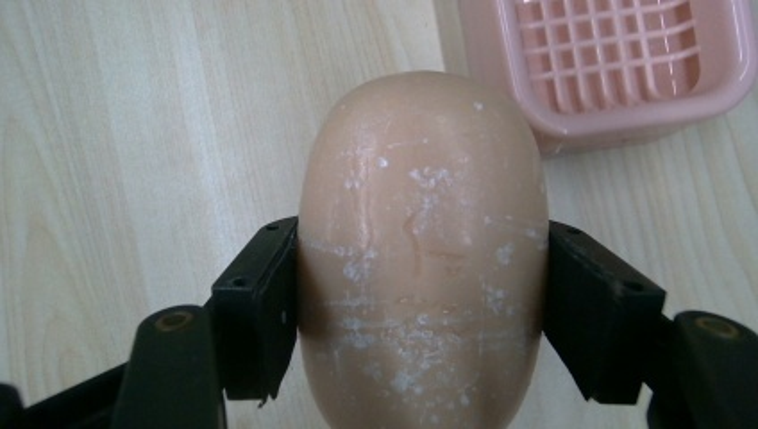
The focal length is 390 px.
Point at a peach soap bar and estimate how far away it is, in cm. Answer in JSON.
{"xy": [424, 260], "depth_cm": 6.7}
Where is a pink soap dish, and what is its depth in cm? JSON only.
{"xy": [617, 61], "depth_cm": 14.3}
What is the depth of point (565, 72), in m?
0.136
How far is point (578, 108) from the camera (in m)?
0.135
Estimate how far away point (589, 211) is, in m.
0.158
